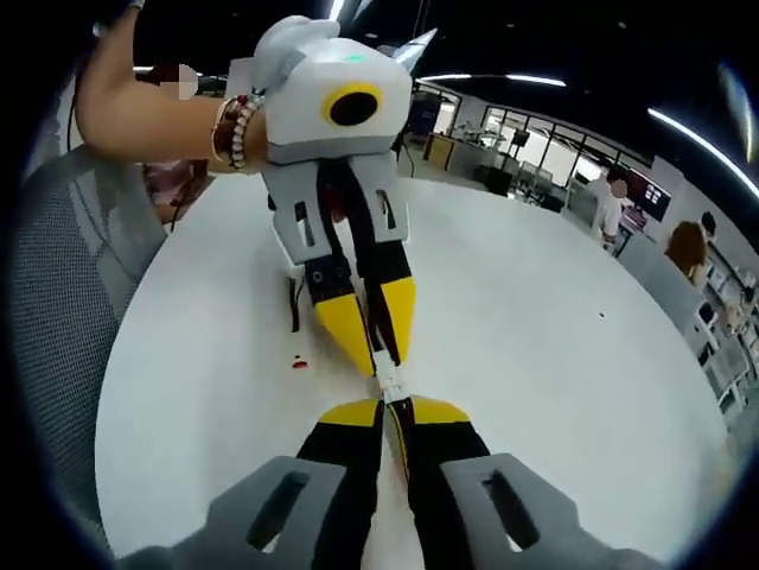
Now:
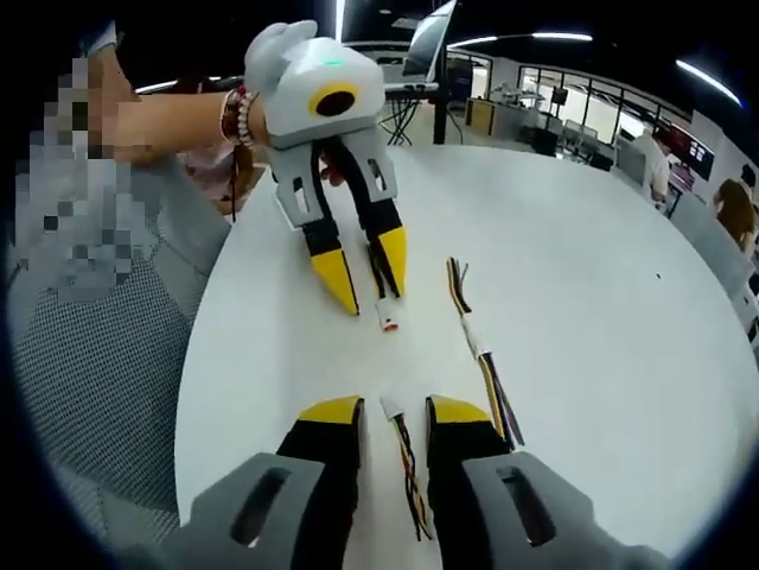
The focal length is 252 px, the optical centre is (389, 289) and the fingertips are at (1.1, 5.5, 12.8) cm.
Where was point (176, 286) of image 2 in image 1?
[111, 288]
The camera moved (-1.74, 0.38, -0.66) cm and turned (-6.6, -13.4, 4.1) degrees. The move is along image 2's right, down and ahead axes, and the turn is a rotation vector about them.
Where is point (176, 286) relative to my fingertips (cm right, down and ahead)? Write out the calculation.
Same point in image 1: (111, 288)
Lens distortion: too large to triangulate
Depth by eye ≈ 19.8 cm
Right of the camera ≈ -22.9 cm
Down from the camera ≈ -0.2 cm
Offset = (right, down, depth) − fingertips = (-22.9, -0.2, 19.8) − (1.1, 5.5, 12.8) = (-24.0, -5.7, 7.0) cm
Would the fingertips close on that exact spot? no
